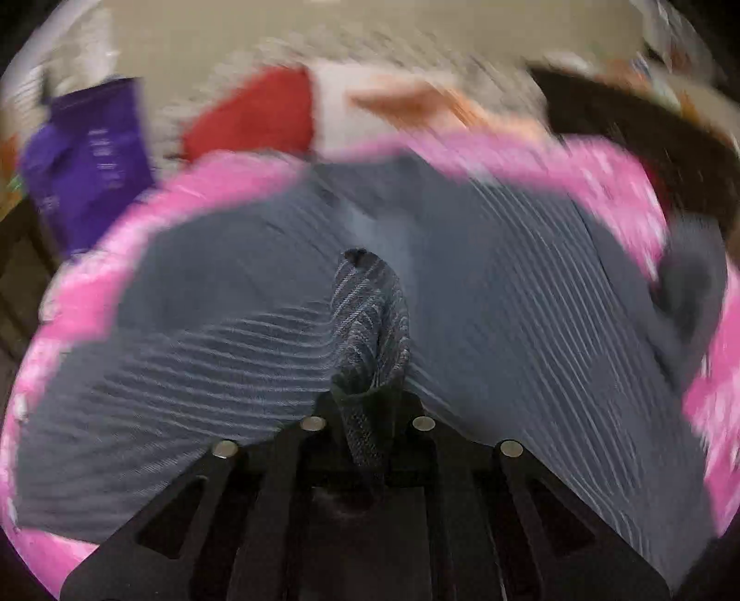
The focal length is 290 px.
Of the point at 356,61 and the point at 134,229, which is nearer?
the point at 134,229

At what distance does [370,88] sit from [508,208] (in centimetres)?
49.8

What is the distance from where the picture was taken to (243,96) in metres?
0.53

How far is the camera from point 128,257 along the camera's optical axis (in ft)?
0.67

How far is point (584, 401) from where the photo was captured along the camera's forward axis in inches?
5.33

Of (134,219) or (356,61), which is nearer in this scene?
(134,219)

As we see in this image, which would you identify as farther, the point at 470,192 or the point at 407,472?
the point at 470,192

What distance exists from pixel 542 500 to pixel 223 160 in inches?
18.70

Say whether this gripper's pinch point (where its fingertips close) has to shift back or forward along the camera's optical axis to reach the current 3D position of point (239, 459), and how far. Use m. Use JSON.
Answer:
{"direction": "back", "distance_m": 0.065}

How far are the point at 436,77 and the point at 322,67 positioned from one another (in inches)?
12.05

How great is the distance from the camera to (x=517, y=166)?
0.947 ft

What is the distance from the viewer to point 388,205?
213 mm

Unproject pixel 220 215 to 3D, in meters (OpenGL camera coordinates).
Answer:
(-0.118, 0.071, -0.203)

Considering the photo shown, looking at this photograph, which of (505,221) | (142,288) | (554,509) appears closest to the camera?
(554,509)

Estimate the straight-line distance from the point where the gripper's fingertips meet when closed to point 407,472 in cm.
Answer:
6.1

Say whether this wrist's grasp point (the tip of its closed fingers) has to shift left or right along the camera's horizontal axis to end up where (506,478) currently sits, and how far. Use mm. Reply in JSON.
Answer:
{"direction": "right", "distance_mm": 37}

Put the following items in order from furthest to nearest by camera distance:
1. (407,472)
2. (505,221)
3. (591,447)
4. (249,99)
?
(249,99) → (505,221) → (591,447) → (407,472)

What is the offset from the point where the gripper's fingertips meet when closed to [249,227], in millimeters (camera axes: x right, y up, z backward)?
(-88, 92, -68)

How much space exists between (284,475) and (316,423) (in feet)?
0.08

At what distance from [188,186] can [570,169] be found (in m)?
0.48

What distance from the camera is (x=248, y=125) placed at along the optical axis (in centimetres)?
55.4

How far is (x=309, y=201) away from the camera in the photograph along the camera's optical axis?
0.701ft

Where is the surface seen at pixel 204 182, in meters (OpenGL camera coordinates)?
(-0.168, 0.125, -0.243)

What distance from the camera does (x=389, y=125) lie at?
21.98 inches

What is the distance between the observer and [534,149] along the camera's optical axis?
345 mm

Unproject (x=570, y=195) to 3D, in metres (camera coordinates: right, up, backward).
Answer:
(0.203, 0.107, -0.216)

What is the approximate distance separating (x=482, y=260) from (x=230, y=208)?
203 millimetres
